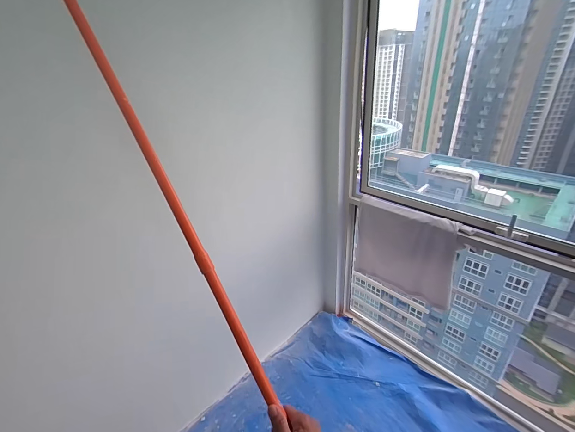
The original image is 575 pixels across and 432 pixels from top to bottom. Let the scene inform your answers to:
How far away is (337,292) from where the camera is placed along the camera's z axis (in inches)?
75.04

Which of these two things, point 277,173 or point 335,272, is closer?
point 277,173

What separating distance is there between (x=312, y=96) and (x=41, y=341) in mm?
1690

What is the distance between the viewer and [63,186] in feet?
4.374

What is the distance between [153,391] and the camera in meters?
1.492

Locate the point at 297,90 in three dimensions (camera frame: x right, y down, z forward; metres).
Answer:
(0.049, -0.622, 1.419)

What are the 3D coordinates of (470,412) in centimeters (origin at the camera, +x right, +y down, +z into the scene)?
(92.6, 99.4, 144.2)

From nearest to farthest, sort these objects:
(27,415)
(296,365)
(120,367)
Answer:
(27,415), (120,367), (296,365)

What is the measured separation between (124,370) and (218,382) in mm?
489

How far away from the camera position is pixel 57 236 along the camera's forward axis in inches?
52.47

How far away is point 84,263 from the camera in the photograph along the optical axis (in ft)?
4.658

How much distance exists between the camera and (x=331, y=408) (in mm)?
1506

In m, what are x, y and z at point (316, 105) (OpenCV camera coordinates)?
(0.144, -0.554, 1.426)

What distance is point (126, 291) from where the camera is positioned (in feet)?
5.108

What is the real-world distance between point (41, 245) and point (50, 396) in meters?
0.670

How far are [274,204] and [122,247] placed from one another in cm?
84.6

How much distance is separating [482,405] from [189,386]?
1570 mm

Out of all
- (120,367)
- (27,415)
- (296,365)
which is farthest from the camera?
(296,365)

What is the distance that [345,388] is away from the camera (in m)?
1.598

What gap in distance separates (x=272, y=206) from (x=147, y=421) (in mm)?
1265

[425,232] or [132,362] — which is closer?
[425,232]

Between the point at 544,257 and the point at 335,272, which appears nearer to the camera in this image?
the point at 544,257

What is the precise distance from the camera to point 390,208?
4.659ft
